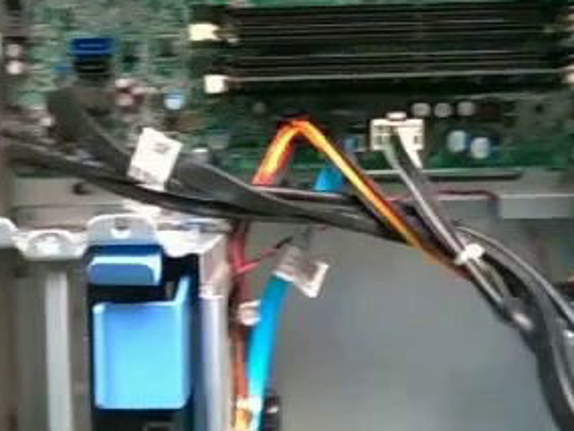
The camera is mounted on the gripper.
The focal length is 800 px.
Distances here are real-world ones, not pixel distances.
How far is the point at (176, 120) from the point at (364, 31)?
Answer: around 84 mm
What's the depth of the point at (560, 122) in this frame?
Answer: around 333 mm
What is the Euclidean distance between the point at (193, 59) and the point at (560, 122)?
Answer: around 153 mm
